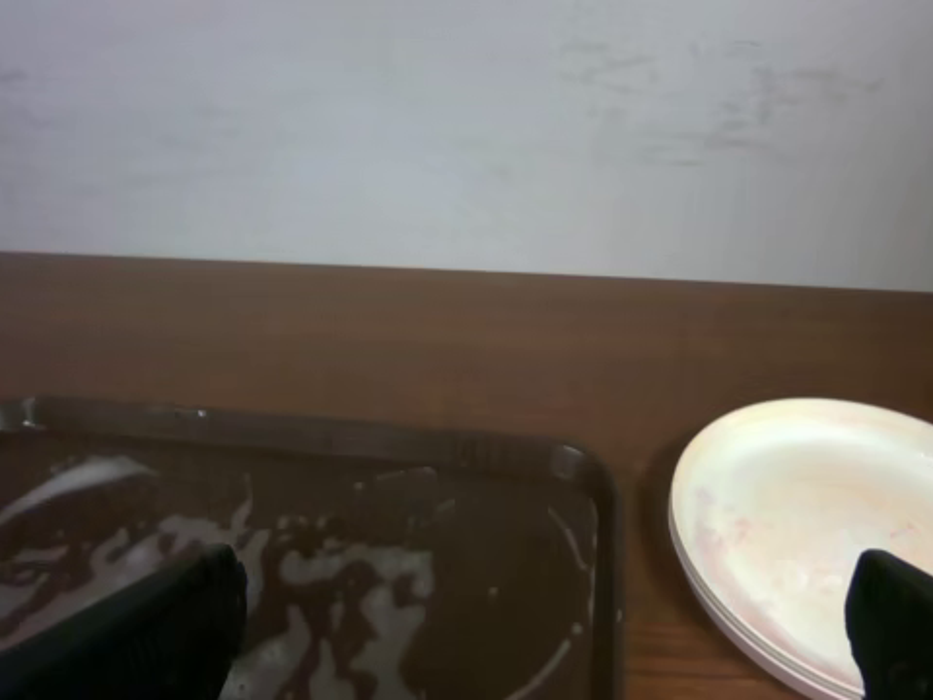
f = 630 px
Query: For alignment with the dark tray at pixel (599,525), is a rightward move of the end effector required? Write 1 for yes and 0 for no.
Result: 1
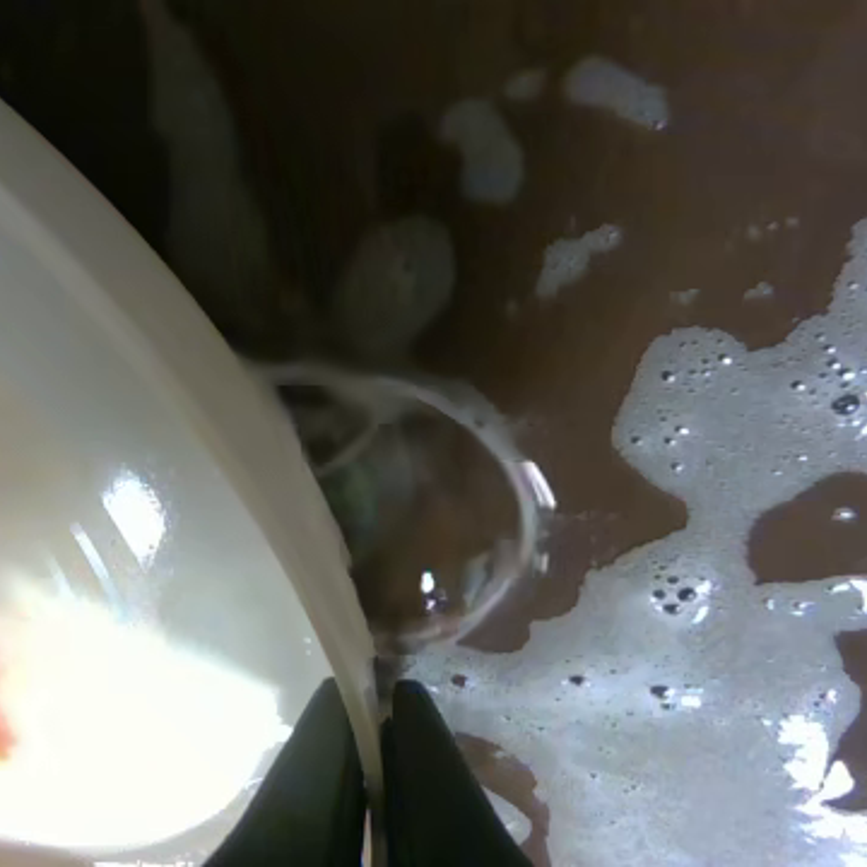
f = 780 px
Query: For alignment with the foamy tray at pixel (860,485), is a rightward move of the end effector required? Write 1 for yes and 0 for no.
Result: 1
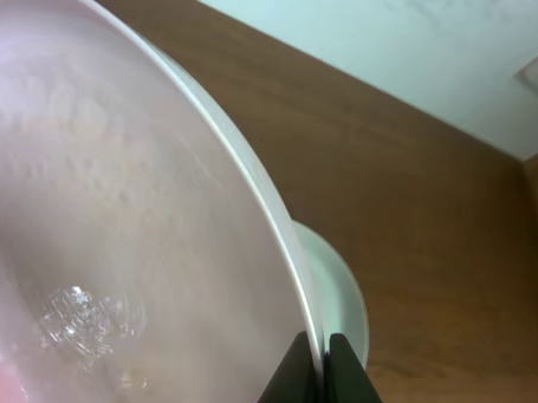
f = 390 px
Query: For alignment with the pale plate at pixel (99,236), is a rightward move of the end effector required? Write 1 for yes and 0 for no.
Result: 0
